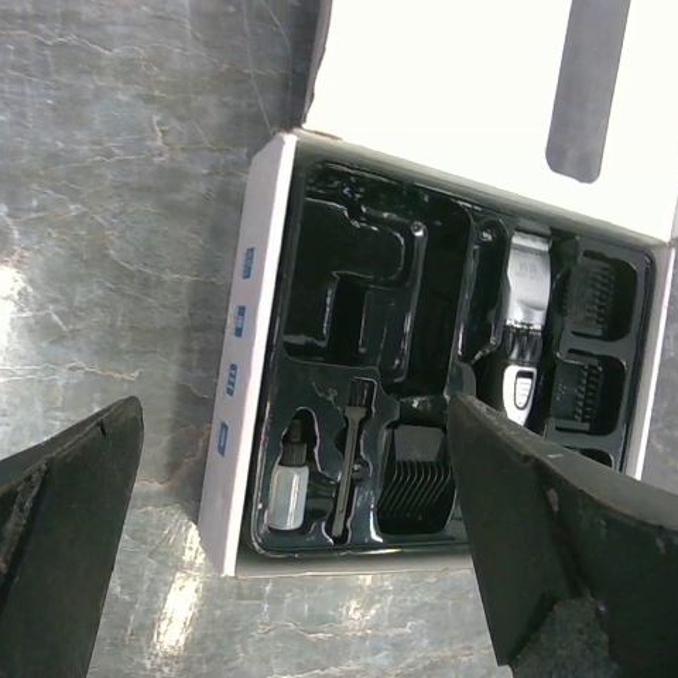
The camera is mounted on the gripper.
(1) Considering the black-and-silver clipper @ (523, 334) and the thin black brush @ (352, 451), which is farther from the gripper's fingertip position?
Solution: black-and-silver clipper
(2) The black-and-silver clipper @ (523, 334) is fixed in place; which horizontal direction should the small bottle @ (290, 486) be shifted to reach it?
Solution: right
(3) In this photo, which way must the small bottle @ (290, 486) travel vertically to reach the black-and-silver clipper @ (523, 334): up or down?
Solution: up
